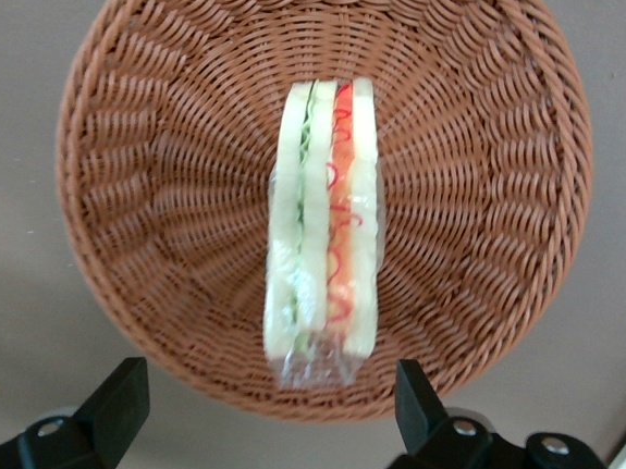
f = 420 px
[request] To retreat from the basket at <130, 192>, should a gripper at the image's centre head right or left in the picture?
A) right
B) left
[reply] A)
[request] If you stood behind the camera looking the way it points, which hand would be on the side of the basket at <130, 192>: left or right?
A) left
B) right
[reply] A)
